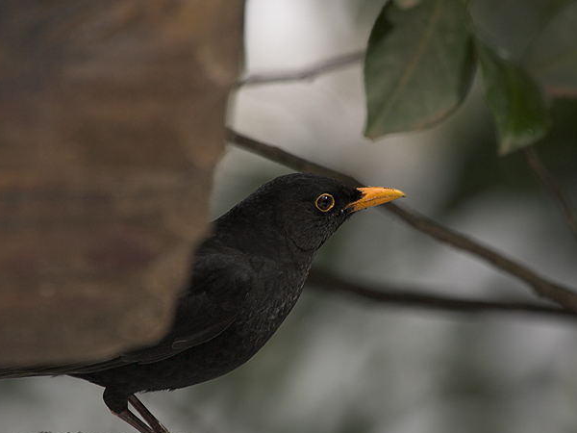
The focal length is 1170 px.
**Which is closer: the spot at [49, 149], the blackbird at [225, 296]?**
spot at [49, 149]

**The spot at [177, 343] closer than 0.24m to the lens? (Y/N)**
N.

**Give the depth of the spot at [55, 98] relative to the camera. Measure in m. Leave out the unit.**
0.405

